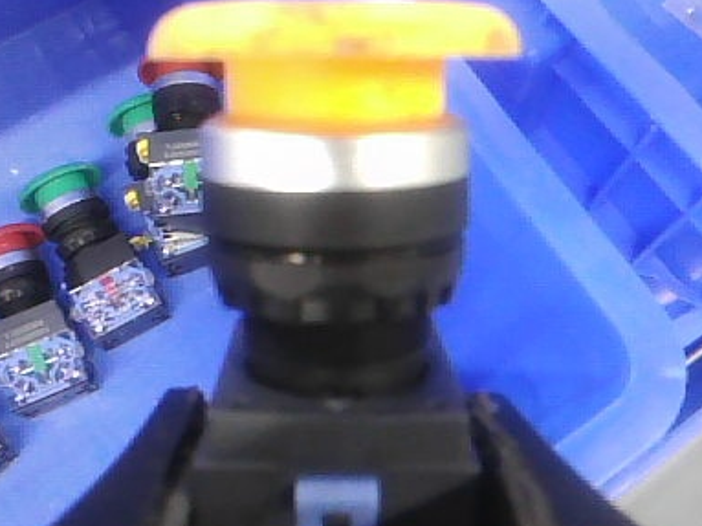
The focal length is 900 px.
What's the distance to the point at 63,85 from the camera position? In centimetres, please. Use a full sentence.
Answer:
The point at 63,85 lies at roughly 43.7 cm from the camera.
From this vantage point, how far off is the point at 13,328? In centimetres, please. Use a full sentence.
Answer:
Measured from the camera, the point at 13,328 is 36.9 cm away.
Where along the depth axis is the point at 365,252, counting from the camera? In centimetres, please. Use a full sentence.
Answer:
The point at 365,252 appears at a camera distance of 8.1 cm.
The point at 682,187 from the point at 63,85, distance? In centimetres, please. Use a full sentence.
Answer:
The direct distance between the point at 682,187 and the point at 63,85 works out to 29.5 cm.
